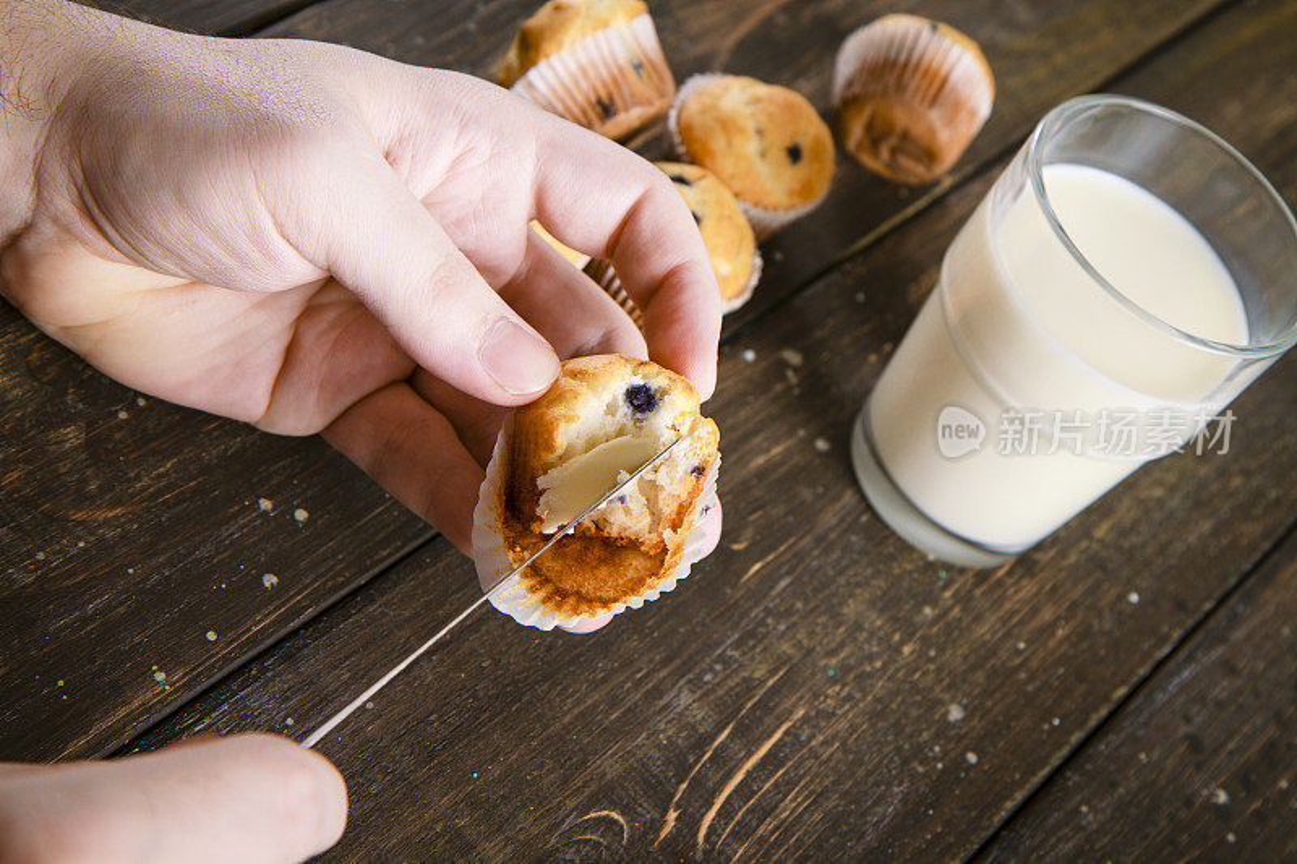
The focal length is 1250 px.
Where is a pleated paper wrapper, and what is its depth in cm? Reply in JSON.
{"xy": [605, 80], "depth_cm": 34.4}
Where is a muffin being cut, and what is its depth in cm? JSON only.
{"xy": [586, 469], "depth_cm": 25.2}
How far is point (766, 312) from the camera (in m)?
0.344
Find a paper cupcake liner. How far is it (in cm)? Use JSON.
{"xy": [519, 592], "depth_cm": 25.9}
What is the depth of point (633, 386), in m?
0.254
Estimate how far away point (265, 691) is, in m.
0.275
